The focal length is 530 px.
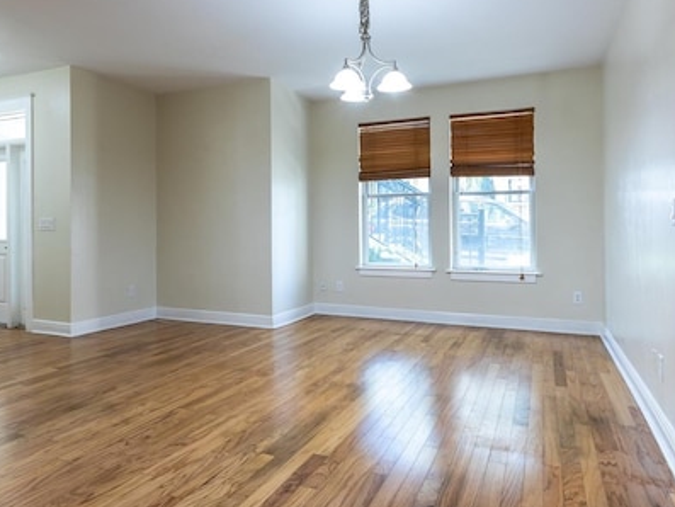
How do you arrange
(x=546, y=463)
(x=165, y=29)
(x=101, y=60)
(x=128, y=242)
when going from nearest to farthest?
1. (x=546, y=463)
2. (x=165, y=29)
3. (x=101, y=60)
4. (x=128, y=242)

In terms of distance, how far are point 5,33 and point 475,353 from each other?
486 cm

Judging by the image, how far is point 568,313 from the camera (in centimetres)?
598

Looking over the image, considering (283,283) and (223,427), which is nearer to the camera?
(223,427)

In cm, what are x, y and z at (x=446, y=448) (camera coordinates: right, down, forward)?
(52, 96, 281)

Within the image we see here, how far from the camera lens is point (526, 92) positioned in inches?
237

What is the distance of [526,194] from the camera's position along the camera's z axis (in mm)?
6096

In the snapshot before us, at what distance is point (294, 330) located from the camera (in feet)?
19.0

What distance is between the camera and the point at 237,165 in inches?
237

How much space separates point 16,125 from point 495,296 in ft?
18.6

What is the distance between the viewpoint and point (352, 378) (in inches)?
158

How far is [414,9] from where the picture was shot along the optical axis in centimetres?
399

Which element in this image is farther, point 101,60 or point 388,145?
point 388,145

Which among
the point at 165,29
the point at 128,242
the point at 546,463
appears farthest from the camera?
the point at 128,242

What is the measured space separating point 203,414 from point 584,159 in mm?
4674

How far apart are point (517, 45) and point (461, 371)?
2.89 m

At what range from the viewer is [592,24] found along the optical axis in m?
4.49

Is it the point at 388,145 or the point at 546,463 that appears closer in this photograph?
the point at 546,463

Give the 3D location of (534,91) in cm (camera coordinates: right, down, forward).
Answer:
(206, -174, 598)

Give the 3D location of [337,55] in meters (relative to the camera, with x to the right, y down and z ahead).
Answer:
(-0.02, -1.88, 5.03)

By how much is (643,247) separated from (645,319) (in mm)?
422

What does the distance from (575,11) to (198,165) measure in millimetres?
4038

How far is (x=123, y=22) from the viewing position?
3955 mm
